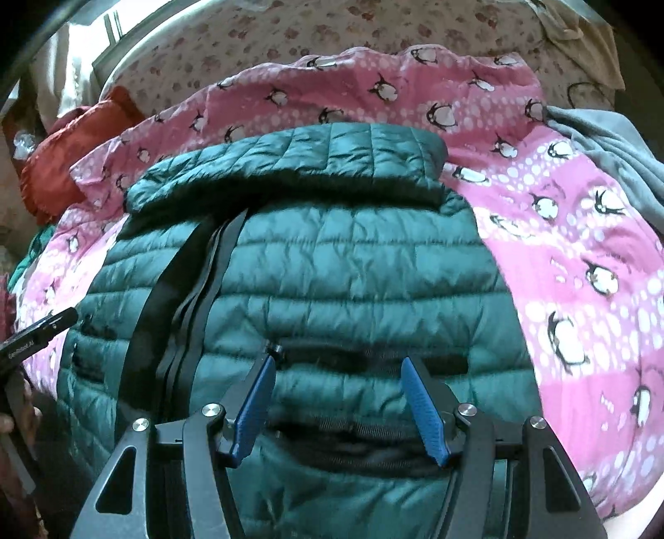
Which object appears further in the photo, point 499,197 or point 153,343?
point 499,197

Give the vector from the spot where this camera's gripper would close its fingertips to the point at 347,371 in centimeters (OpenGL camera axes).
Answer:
(0.6, -0.4, -0.1)

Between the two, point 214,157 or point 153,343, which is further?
point 214,157

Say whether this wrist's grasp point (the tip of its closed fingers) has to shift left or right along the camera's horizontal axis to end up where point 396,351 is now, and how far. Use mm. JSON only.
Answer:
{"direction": "right", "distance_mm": 32}

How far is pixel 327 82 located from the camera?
1.048 feet

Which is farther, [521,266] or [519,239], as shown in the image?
[519,239]

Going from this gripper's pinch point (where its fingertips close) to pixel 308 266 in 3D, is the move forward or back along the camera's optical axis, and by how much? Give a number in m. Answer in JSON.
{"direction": "forward", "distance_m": 0.039}

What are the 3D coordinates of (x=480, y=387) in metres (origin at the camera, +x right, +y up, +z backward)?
(0.076, -0.049, -0.112)

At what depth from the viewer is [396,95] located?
0.319 meters

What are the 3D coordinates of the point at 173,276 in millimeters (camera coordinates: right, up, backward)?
(-129, 14, -176)

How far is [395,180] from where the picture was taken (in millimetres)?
203

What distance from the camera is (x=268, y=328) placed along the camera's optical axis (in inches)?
5.82

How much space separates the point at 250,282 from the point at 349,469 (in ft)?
0.422

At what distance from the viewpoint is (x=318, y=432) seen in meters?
0.113

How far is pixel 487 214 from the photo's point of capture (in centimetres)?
23.8

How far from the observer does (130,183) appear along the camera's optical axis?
17.64 inches

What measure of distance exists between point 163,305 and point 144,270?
0.223ft

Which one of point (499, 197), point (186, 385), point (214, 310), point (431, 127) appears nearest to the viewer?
point (186, 385)

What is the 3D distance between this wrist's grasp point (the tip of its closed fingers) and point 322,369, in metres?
0.009

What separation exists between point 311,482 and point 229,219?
217 mm

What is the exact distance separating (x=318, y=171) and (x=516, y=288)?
198 mm

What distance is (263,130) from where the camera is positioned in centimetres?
38.5

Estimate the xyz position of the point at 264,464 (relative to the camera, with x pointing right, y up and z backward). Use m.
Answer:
(-0.036, -0.087, -0.105)

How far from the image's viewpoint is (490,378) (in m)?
0.112

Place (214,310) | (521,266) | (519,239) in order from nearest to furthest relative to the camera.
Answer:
(214,310)
(521,266)
(519,239)

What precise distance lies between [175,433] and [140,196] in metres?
0.328

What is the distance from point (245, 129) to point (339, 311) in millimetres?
433
